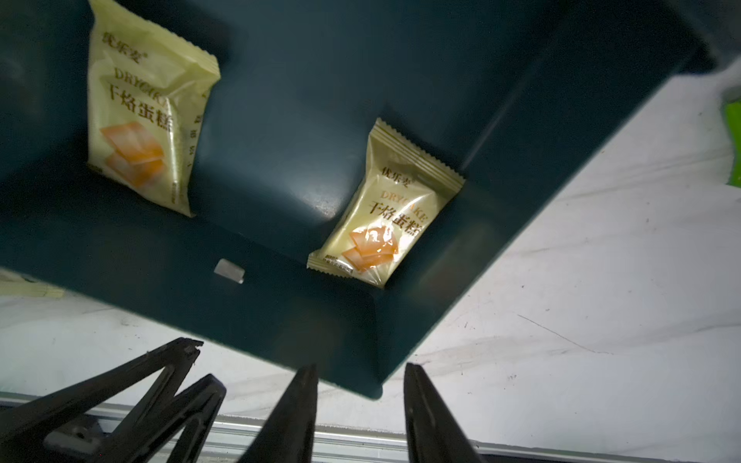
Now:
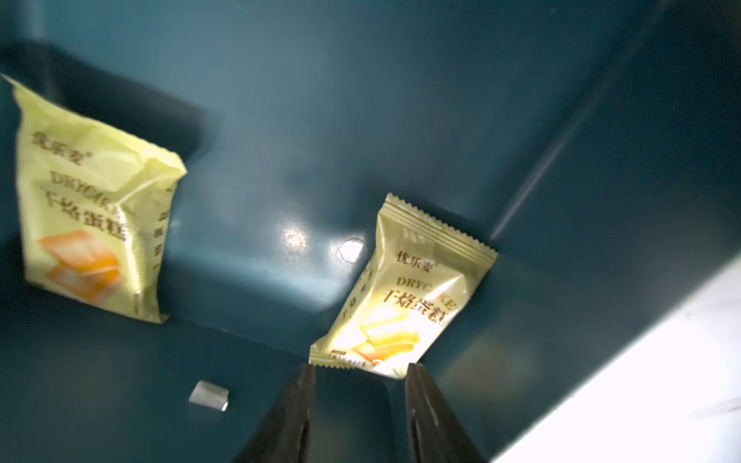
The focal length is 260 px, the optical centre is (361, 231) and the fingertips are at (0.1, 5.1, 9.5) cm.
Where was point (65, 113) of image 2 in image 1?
[127, 19]
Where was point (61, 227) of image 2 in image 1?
[119, 118]
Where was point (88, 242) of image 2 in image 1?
[140, 133]
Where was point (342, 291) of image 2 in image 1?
[339, 207]
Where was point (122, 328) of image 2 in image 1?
[160, 218]
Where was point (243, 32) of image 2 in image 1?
out of view
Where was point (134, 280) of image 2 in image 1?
[173, 170]
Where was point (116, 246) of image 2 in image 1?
[162, 137]
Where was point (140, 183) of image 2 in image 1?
[184, 82]
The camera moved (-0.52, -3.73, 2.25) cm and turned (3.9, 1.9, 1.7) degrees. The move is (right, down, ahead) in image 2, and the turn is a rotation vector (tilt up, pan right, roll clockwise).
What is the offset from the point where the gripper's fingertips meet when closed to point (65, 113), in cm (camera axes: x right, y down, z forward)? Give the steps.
Same point in image 1: (127, 19)
Lens distortion: small, but non-square pixels can throw off triangulation
Depth by eye ~ 8.2 cm
Right of the camera ~ -9.4 cm
Down from the camera ~ -3.5 cm
From the fingertips = (right, down, depth) - fingertips = (-9.4, -3.5, 8.2) - (0.1, 5.1, 9.5) = (-9.5, -8.6, -1.3) cm
Between the fingers? no
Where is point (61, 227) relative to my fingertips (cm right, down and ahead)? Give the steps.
Same point in image 1: (119, 118)
Lens distortion: small, but non-square pixels can throw off triangulation
Depth by eye ~ 9.3 cm
Right of the camera = (x - centre x) * depth / focal length = (61 - 361) * 9.3 / 260 = -10.7 cm
Down from the camera = (y - centre y) * depth / focal length = (227 - 231) * 9.3 / 260 = -0.1 cm
From the fingertips = (right, down, depth) - fingertips = (-10.7, -0.1, 9.3) - (0.1, 5.1, 9.5) = (-10.8, -5.2, -0.2) cm
Between the fingers? no
